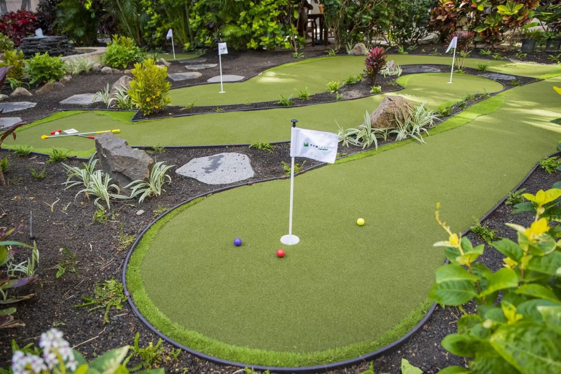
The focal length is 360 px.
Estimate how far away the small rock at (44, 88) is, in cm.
704.7
